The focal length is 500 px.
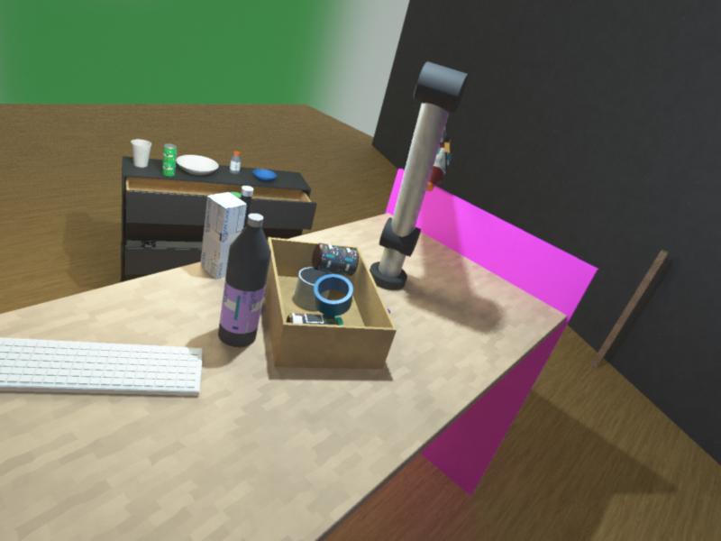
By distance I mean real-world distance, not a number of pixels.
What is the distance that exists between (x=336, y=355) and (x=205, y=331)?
0.31m

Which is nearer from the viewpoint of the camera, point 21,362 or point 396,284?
point 21,362

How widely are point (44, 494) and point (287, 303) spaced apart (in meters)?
0.69

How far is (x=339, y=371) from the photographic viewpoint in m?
1.17

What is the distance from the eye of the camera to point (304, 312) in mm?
1321

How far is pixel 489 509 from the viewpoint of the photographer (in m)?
2.09

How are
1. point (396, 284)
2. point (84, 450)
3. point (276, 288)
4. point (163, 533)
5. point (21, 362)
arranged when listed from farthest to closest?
point (396, 284) > point (276, 288) > point (21, 362) > point (84, 450) > point (163, 533)

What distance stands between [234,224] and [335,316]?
362 millimetres

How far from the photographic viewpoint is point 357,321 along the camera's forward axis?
134.5 centimetres

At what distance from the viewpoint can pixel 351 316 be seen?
4.449 ft

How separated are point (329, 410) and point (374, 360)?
0.18 m

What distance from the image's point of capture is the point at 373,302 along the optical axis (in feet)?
4.22

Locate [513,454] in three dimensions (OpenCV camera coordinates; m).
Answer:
(0.722, 0.871, 2.388)

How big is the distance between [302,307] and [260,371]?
0.27 m

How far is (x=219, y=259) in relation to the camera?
1326 mm

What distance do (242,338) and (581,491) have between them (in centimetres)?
191.8

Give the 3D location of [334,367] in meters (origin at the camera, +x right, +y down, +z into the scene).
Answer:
(-0.059, 0.224, 1.168)

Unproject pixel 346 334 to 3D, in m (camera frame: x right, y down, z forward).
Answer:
(-0.031, 0.143, 1.123)

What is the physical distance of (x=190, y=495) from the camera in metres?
0.82

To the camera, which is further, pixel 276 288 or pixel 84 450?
pixel 276 288

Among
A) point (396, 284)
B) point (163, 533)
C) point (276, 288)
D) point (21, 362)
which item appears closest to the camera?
point (163, 533)

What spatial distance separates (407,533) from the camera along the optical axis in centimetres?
190.8

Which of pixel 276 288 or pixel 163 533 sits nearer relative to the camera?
pixel 163 533
